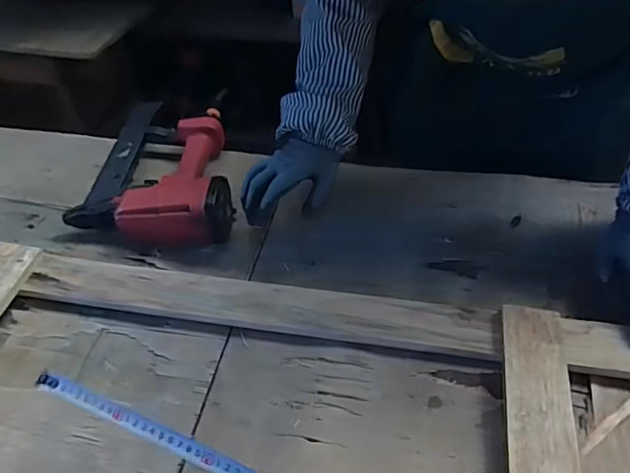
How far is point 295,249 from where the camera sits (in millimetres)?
717

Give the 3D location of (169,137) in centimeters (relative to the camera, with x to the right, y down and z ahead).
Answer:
(-23.7, -16.0, 84.6)

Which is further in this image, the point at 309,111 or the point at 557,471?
the point at 309,111

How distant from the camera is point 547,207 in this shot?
2.440 feet

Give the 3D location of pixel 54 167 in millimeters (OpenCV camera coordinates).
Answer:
(-427, -114, 853)

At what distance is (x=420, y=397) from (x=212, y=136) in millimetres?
513

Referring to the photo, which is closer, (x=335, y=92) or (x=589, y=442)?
(x=589, y=442)

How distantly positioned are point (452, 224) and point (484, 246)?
55 mm

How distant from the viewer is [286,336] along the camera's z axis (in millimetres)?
619

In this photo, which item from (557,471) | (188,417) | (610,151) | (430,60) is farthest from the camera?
(430,60)

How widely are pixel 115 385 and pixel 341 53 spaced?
0.483 m

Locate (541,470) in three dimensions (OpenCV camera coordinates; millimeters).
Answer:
(206, 212, 473)

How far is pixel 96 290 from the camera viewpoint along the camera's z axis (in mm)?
649

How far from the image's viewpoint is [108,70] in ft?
4.570

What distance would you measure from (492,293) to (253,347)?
0.305 meters

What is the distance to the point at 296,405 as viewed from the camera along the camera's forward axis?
0.562 meters

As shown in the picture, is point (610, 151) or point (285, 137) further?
point (610, 151)

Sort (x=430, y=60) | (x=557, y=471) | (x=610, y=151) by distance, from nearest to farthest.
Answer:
(x=557, y=471) → (x=610, y=151) → (x=430, y=60)

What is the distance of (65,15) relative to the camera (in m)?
1.365

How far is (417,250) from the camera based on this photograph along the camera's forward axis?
691 mm

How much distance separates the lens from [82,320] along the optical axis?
65.0 cm

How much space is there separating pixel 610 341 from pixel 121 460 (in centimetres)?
53.5

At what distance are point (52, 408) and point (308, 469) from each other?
0.946ft
